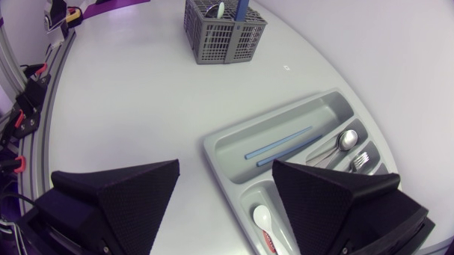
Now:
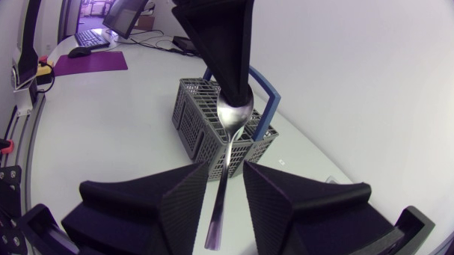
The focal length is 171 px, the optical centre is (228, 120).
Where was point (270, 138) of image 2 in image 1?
[257, 25]
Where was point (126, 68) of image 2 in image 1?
[148, 0]
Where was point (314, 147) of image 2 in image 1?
[333, 65]
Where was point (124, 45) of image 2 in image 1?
out of view
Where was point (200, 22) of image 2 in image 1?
moved
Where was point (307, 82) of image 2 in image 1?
[324, 1]
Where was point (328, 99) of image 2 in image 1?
[346, 17]
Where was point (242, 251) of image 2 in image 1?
[217, 126]
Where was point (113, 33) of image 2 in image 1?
out of view
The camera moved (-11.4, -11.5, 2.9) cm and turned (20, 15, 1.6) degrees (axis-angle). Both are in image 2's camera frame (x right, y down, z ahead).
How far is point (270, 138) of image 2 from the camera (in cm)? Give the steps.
Match in image 1: (257, 25)
Lens distortion: too large to triangulate
Estimated depth ≈ 32.5 cm
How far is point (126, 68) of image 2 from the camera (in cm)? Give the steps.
Match in image 1: (148, 0)
Lens distortion: too large to triangulate
Estimated depth ≈ 57.8 cm
